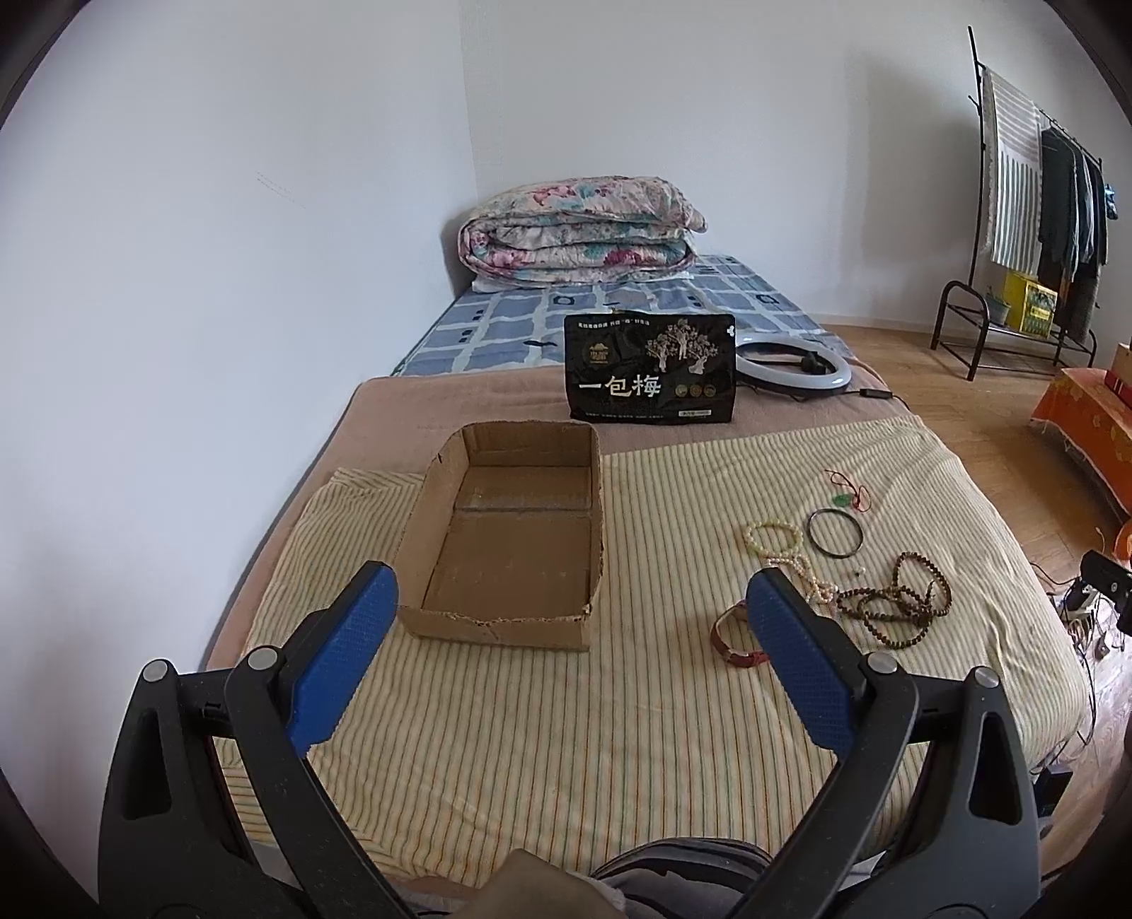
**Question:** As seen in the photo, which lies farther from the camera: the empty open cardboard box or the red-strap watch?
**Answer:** The empty open cardboard box is further.

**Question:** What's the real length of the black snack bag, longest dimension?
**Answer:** around 235 mm

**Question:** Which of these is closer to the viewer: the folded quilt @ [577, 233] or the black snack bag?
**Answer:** The black snack bag, by the look of it.

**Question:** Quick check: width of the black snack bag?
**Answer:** 151 mm or so.

